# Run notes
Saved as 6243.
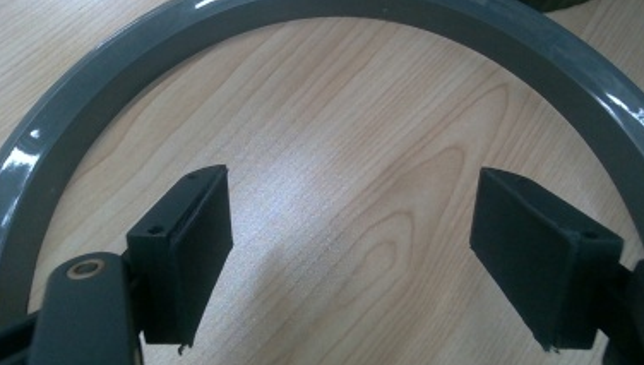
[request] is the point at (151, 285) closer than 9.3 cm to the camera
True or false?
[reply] true
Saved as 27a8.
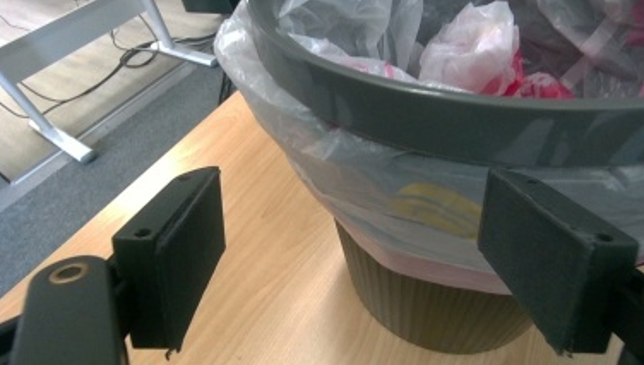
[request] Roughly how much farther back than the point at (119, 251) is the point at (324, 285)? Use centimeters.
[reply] 31.9 cm
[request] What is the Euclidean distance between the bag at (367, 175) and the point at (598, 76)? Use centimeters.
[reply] 21.6 cm
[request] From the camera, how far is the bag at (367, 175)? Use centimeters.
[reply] 13.9 cm
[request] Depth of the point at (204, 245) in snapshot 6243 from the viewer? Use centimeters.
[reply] 8.7 cm
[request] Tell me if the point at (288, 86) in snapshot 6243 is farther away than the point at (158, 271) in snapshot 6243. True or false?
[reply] true
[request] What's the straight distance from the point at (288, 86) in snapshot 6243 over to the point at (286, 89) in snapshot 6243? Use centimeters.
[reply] 0.2 cm
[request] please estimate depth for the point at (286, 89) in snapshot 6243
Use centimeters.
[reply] 16.5 cm
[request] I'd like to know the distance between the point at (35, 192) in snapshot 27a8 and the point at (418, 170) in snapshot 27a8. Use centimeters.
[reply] 174.9 cm
